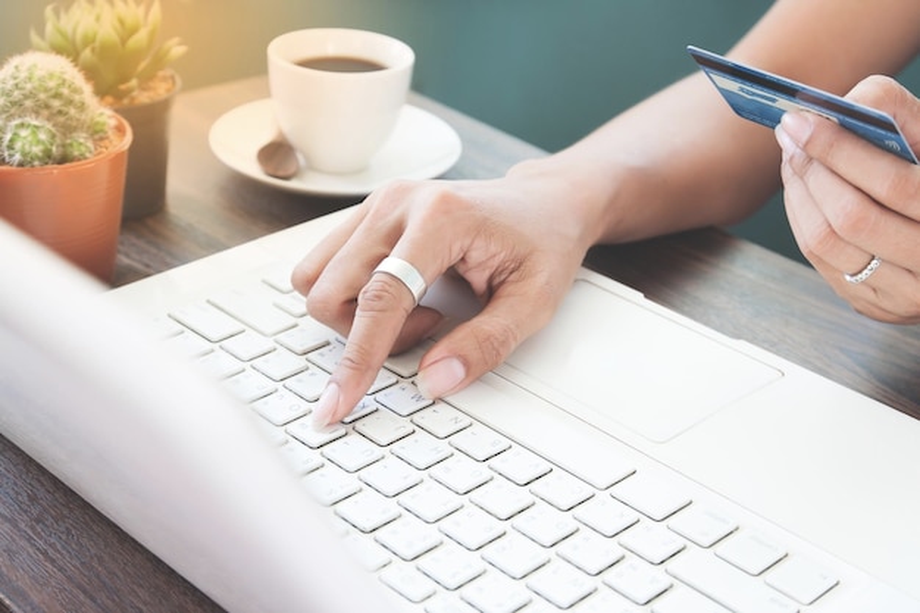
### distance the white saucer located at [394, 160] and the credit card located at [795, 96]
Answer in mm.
~264 millimetres

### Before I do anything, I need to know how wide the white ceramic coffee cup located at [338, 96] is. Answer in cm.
~6.6 centimetres

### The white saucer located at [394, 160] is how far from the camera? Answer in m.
~0.830 metres

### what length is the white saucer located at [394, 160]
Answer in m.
~0.120 metres

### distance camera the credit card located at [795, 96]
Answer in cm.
~61.4 centimetres

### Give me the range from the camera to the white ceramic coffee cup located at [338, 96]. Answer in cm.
~77.8 centimetres

